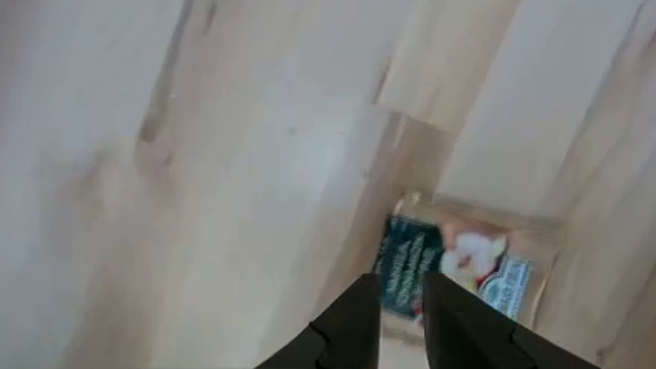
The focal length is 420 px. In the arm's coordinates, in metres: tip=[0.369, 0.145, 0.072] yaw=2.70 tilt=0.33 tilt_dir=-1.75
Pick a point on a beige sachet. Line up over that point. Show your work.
Beige sachet: pixel (457, 267)
Spot straight below the gripper: (404, 260)
Error right in the picture ~ 0.023 m
Error up in the picture ~ -0.002 m
Picture right, in the arm's axes = (cos(yaw), sin(yaw)) = (cos(2.70), sin(2.70)) = (-0.904, 0.427)
Picture up, in the arm's axes = (-sin(yaw), cos(yaw)) = (-0.427, -0.904)
Move = error right * picture right + error up * picture up = 0.023 * (-0.904, 0.427) + (-0.002) * (-0.427, -0.904) = (-0.020, 0.012) m
Target = tip + move = (0.369, 0.145) + (-0.020, 0.012) = (0.349, 0.157) m
Length of the move = sqrt((-0.020)**2 + 0.012**2) = 0.023 m
Lined up before the move (within 0.02 m)? 0.023 >= 0.02, so no
